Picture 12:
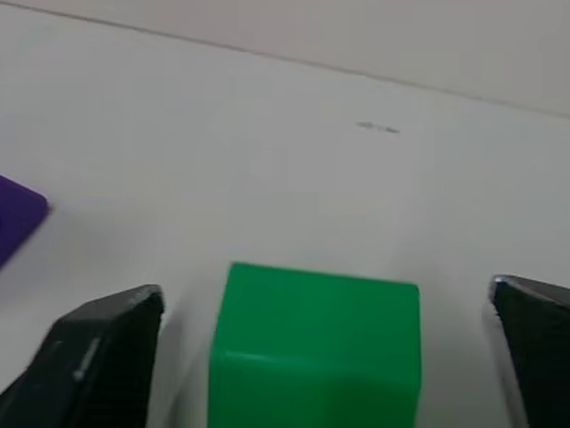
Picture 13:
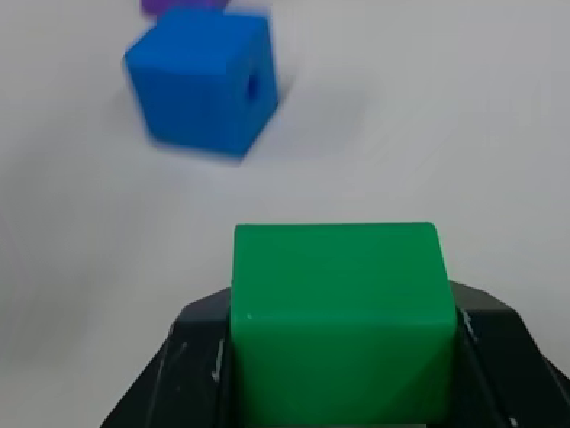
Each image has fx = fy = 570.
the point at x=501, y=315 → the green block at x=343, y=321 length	2.1 centimetres
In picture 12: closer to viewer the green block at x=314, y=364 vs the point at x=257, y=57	The green block at x=314, y=364
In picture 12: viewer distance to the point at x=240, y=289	9.0 centimetres
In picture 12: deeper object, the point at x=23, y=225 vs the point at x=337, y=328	The point at x=23, y=225
